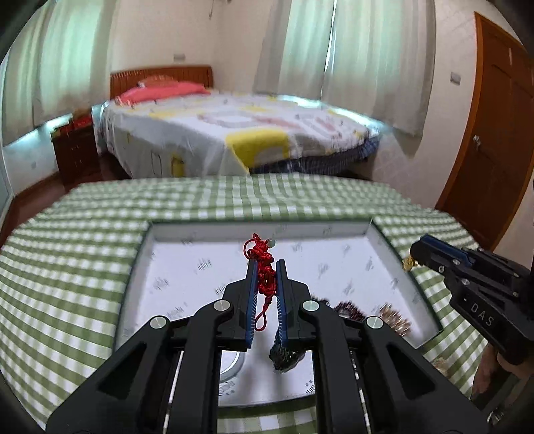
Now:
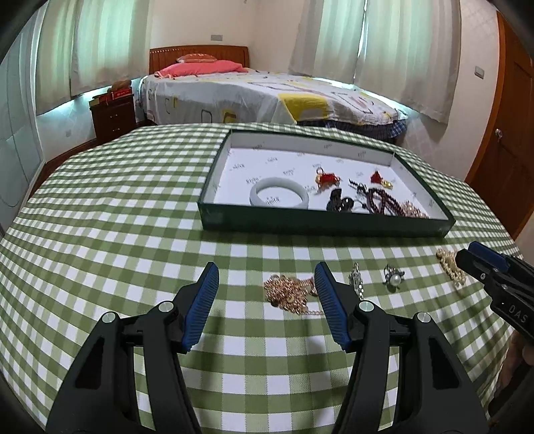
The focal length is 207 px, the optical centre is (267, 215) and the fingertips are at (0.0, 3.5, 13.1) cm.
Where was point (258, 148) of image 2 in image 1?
[189, 241]
